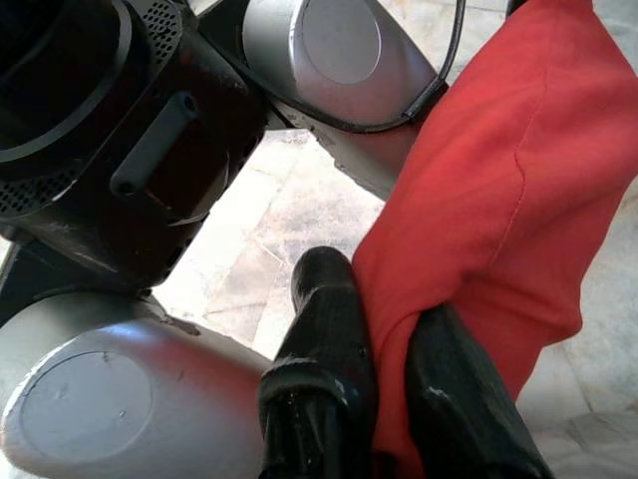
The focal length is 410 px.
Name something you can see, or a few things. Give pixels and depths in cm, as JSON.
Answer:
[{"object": "red pillow", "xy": [487, 201], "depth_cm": 7.6}]

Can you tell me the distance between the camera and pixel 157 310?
8.97 inches

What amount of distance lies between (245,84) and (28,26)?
105 millimetres

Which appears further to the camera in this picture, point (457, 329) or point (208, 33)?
point (208, 33)

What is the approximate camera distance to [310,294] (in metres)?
0.070

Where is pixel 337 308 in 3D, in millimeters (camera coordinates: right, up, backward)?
(3, -12, -65)

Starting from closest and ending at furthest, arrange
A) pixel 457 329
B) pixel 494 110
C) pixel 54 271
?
pixel 457 329 < pixel 494 110 < pixel 54 271

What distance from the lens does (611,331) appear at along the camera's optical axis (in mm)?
740

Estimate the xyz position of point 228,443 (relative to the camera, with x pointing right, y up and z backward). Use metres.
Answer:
(-0.047, -0.110, -0.212)

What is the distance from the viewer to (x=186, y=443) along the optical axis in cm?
20.3

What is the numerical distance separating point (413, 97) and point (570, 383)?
0.697 m

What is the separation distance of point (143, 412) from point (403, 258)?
7.03 inches

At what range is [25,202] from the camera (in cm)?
17.2

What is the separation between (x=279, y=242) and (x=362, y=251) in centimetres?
85.4

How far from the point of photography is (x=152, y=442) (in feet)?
0.644

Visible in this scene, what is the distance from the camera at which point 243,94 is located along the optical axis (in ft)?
0.735

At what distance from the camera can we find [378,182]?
301mm

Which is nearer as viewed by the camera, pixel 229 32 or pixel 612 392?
pixel 229 32
